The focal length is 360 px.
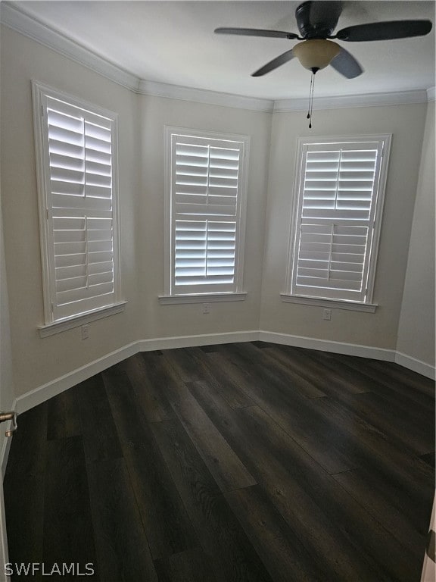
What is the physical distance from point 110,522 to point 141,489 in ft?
0.81

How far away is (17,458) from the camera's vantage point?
218cm

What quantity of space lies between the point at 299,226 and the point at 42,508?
343cm

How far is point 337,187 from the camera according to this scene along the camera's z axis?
384 centimetres

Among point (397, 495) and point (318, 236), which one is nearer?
point (397, 495)

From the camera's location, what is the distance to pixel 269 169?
4090mm

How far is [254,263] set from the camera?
4.27 metres

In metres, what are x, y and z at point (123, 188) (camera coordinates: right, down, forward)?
(-0.92, -1.00, 3.46)

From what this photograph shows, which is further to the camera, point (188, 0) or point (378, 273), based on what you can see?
point (378, 273)

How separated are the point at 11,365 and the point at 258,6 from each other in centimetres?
285

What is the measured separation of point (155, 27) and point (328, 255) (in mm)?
2681

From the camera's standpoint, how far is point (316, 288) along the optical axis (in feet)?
13.5

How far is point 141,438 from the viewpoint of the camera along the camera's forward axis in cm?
243

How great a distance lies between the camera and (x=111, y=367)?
11.6 ft

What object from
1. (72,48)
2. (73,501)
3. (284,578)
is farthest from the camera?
(72,48)

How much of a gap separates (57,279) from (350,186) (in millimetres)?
3036

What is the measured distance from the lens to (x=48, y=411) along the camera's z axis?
8.86 ft

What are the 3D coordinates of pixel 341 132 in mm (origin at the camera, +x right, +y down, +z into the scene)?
(1305, -1675, 3773)

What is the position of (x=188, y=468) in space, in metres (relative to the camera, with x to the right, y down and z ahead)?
(-0.18, 1.08, 2.16)

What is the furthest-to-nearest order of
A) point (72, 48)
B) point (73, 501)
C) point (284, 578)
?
point (72, 48) → point (73, 501) → point (284, 578)

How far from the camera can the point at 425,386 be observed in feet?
11.1

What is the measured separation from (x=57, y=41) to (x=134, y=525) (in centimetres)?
316
